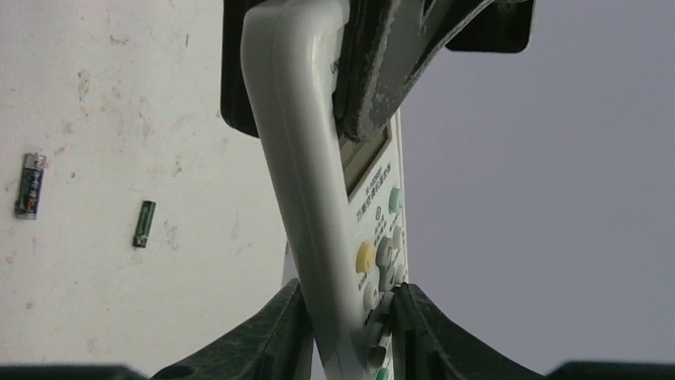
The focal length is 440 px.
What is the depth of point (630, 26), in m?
0.68
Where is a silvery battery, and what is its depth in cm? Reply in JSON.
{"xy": [28, 186], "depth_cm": 27.5}
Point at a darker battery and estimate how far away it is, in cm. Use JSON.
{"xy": [142, 223], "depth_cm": 39.1}
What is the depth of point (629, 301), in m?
0.69
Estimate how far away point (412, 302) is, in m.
0.11
